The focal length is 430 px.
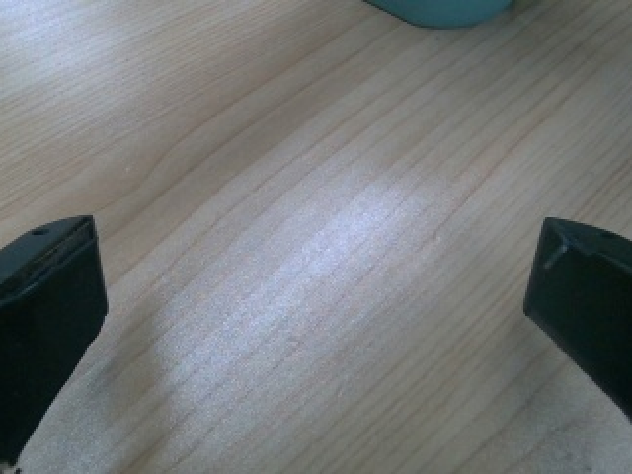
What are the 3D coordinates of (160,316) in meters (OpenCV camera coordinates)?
(-0.040, 0.020, 0.107)

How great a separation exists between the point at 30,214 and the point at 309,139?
85 mm

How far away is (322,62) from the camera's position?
15.3 cm

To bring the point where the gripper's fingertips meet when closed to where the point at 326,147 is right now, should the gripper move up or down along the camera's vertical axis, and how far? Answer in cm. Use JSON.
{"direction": "up", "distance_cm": 3.0}

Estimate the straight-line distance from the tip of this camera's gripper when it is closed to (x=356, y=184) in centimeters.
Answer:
2.7

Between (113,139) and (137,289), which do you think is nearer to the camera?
(137,289)

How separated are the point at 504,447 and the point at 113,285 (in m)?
0.103

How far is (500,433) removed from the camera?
0.332 feet

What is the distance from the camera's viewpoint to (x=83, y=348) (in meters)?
0.078

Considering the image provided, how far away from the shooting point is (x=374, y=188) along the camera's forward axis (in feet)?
0.425

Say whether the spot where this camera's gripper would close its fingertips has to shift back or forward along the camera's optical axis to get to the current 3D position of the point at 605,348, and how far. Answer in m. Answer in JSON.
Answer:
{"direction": "back", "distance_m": 0.042}

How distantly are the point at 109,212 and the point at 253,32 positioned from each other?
87mm

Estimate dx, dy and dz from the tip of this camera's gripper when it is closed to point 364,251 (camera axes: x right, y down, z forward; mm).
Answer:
(11, 2, 8)

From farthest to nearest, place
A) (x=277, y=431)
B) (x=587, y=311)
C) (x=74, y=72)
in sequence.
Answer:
1. (x=74, y=72)
2. (x=277, y=431)
3. (x=587, y=311)

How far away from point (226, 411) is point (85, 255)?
49 millimetres

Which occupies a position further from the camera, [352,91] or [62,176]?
[352,91]

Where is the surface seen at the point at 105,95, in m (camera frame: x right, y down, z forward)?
(-0.071, -0.048, 0.139)

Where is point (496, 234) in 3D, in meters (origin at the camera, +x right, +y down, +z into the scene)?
(0.051, -0.001, 0.125)

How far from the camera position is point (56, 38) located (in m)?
0.150

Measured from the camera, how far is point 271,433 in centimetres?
9.7

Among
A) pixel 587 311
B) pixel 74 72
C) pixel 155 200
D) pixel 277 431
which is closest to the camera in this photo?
pixel 587 311

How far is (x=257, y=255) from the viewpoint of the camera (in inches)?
4.60

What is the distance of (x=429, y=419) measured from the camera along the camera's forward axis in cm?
10.1

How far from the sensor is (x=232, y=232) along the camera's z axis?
12.0cm

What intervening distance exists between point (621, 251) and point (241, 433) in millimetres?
82

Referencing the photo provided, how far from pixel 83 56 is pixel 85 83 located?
0.014 m

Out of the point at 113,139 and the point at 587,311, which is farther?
the point at 113,139
